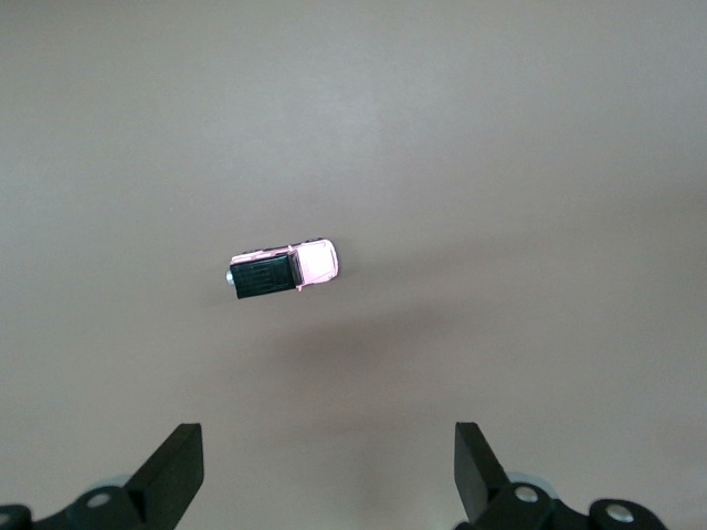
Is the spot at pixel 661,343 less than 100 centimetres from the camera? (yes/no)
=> yes
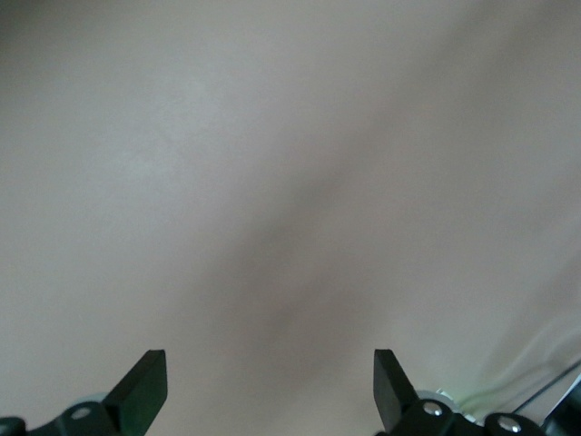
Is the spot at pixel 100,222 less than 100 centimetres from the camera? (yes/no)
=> yes
